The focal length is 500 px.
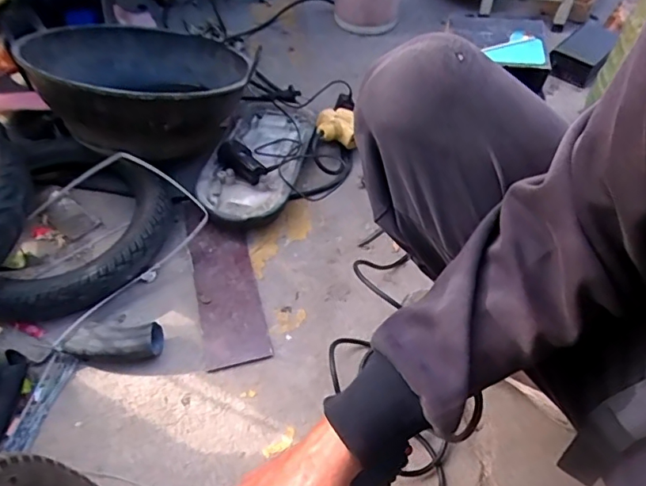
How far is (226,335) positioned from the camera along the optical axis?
69.5 centimetres

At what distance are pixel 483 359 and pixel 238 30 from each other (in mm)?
1073

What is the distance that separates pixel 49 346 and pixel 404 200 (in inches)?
21.26

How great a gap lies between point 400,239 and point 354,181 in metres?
0.454

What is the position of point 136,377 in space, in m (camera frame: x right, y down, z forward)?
(-0.242, 0.175, 0.655)

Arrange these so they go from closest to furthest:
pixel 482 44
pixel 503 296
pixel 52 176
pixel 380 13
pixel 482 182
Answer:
1. pixel 503 296
2. pixel 482 182
3. pixel 482 44
4. pixel 52 176
5. pixel 380 13

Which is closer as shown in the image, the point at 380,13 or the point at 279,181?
the point at 279,181

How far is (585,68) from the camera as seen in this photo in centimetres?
110.5

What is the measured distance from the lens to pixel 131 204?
2.797 ft

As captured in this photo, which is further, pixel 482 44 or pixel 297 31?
pixel 297 31

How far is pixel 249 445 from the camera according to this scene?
0.604m

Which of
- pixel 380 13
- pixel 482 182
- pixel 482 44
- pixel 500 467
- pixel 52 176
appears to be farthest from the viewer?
pixel 380 13

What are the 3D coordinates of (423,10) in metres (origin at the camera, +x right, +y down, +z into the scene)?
(0.256, -0.592, 1.288)

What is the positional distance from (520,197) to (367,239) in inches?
18.73

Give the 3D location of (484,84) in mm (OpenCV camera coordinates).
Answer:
(118, -116, 369)

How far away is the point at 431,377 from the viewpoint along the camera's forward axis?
0.326 m

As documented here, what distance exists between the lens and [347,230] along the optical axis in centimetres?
82.8

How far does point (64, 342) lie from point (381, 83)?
555mm

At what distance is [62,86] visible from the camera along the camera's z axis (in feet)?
2.325

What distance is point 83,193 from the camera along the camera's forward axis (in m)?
0.859

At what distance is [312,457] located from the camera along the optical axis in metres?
0.335

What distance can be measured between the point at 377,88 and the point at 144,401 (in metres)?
0.487

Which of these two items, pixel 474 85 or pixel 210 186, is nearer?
pixel 474 85
